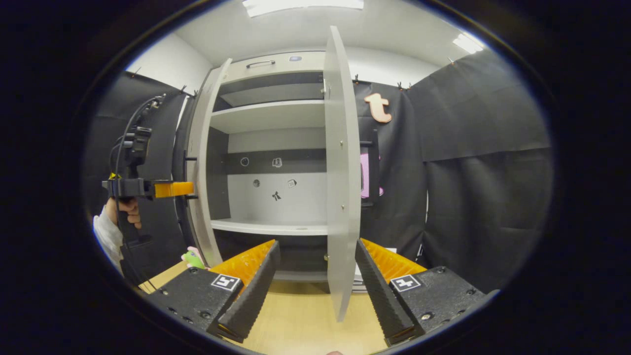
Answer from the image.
whether the spot at pixel (x=355, y=65) is farther from the viewer than the spot at pixel (x=320, y=167)
Answer: yes
What is the distance between the camera and the spot at pixel (x=246, y=123) (centimeters)? No need to be exact.
Answer: 21
distance camera the spot at pixel (x=390, y=170)
(in centimeters) No need to be exact.
Answer: 35
